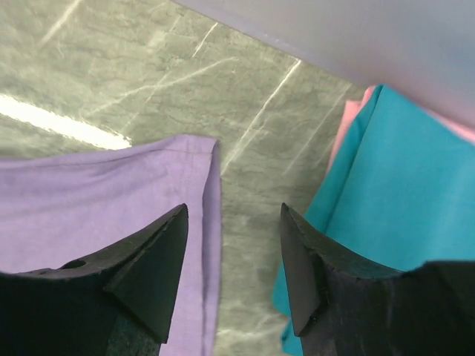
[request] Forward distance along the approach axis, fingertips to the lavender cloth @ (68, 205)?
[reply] That'd be 3.1 centimetres.
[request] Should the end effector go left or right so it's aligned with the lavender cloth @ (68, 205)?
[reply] Left, as far as I can tell.
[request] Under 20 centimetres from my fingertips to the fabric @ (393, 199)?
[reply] Yes
